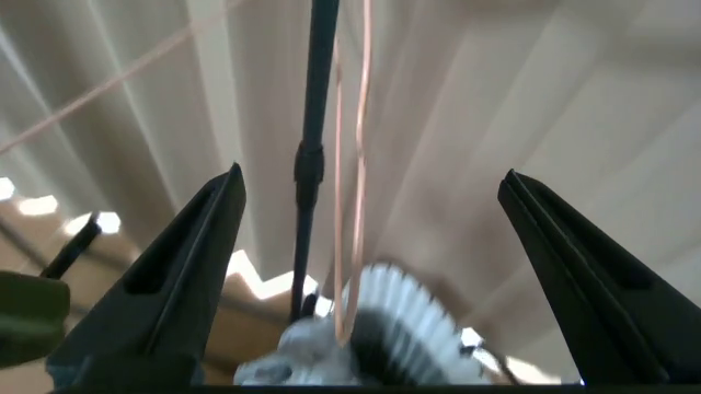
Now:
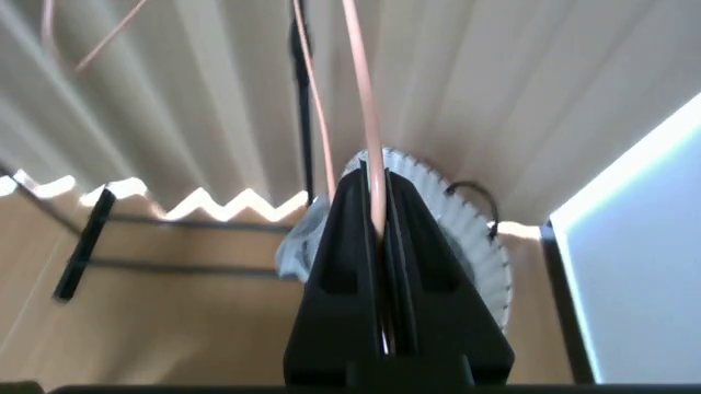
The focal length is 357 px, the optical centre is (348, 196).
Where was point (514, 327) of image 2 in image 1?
out of view
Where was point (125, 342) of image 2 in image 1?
out of view
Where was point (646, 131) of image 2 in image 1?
out of view
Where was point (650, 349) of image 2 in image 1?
out of view
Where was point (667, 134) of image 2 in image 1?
out of view
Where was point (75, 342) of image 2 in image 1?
out of view
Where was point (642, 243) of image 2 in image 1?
out of view
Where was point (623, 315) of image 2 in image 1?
out of view
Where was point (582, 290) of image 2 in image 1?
out of view
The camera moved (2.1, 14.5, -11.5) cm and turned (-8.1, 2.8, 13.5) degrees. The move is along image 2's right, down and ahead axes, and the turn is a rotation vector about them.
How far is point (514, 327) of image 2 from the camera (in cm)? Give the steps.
Match in image 1: out of view, so can't triangulate
Estimated depth ≈ 109.1 cm
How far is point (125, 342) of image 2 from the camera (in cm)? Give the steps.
Match in image 1: out of view, so can't triangulate
Estimated depth ≈ 96.2 cm
